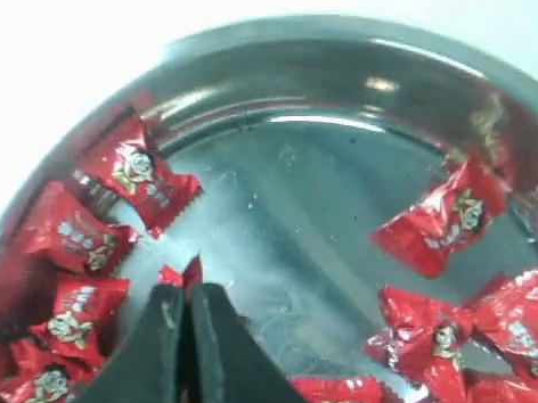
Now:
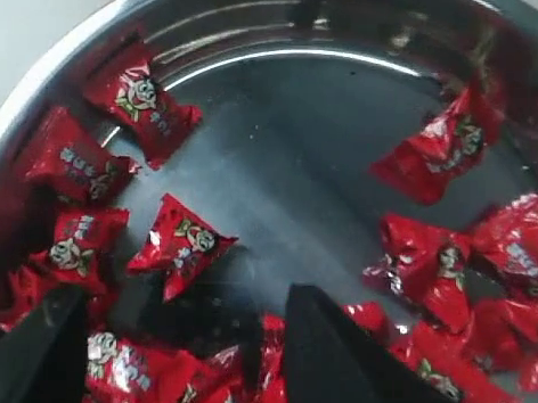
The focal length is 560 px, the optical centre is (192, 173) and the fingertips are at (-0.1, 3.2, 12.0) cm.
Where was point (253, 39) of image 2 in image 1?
[251, 106]
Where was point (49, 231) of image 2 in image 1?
[48, 304]
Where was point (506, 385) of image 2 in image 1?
out of view
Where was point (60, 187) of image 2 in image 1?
[59, 260]
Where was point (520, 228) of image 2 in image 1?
[523, 305]
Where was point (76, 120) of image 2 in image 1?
[73, 193]
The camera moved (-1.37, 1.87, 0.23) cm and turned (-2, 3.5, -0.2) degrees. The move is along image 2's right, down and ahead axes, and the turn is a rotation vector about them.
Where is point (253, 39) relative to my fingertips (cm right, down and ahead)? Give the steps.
Match in image 1: (251, 106)
Lens distortion: small
Corrected for the turn = (251, 106) rotated by (2, -3.5, 0.2) degrees = (217, 87)
Shift in y = 87 - 39 = 48 px
Pixels from centre = 87 - 173 = -86 px
Depth = (focal length * move down - pixels from centre * move ahead) / shift = (560 * 1.87 - (-86) * 0.23) / 48 = (1047.2 - (-19.78)) / 48 = 1066.98 / 48 = 22.2 cm
Right of the camera = (x - centre x) * depth / focal length = (253 - 192) * 22.2 / 560 = 2.4 cm
Down from the camera = (y - centre y) * depth / focal length = (39 - 173) * 22.2 / 560 = -5.3 cm
Offset = (right, down, depth) - fingertips = (2.4, -5.3, 22.2) - (-0.1, 3.2, 12.0) = (2.5, -8.5, 10.2) cm
Between the fingers? no
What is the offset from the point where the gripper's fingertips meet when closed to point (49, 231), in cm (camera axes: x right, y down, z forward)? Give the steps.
Match in image 1: (48, 304)
Lens distortion: small
Corrected for the turn = (48, 304) rotated by (2, -3.5, 0.2) degrees = (12, 285)
Shift in y = 285 - 231 = 54 px
Pixels from centre = 285 - 173 = 112 px
Depth = (focal length * move down - pixels from centre * move ahead) / shift = (560 * 1.87 - 112 * 0.23) / 54 = (1047.2 - 25.76) / 54 = 1021.44 / 54 = 18.9 cm
Right of the camera = (x - centre x) * depth / focal length = (49 - 192) * 18.9 / 560 = -4.8 cm
Down from the camera = (y - centre y) * depth / focal length = (231 - 173) * 18.9 / 560 = 2.0 cm
Offset = (right, down, depth) - fingertips = (-4.8, 2.0, 18.9) - (-0.1, 3.2, 12.0) = (-4.7, -1.2, 6.9) cm
Between the fingers? no
